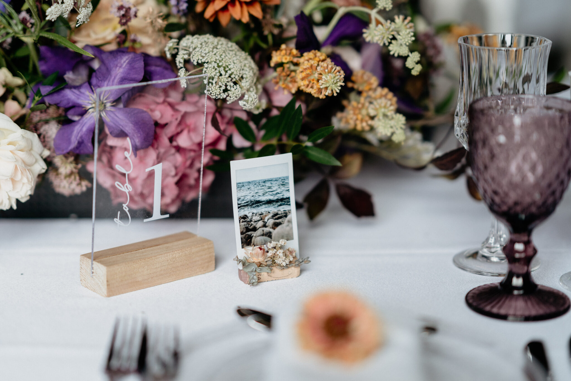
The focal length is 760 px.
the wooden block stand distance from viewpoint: 25.3in
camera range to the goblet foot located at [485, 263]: 27.1in
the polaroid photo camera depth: 26.2in
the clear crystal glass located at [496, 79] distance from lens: 25.5in
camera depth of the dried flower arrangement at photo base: 25.7in
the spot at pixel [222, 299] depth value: 24.6in
